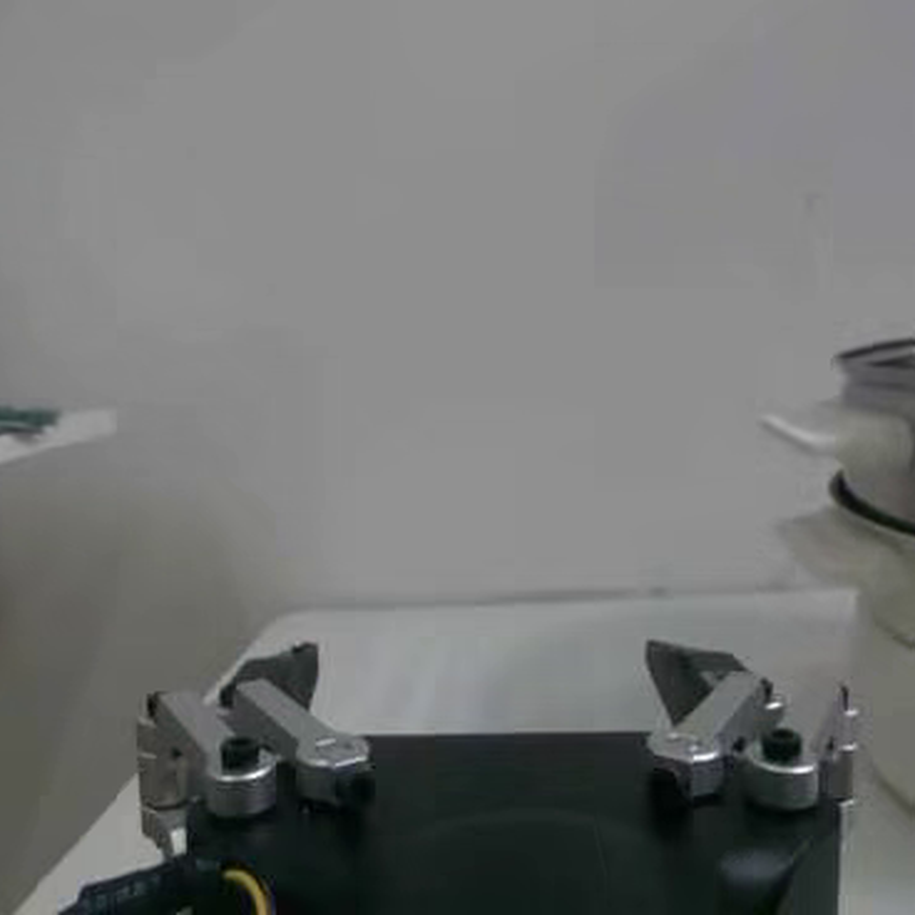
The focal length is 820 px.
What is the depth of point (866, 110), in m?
0.635
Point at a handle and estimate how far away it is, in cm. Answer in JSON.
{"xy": [859, 436], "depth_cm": 36.5}
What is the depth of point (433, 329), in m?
0.713
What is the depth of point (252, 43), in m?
0.691
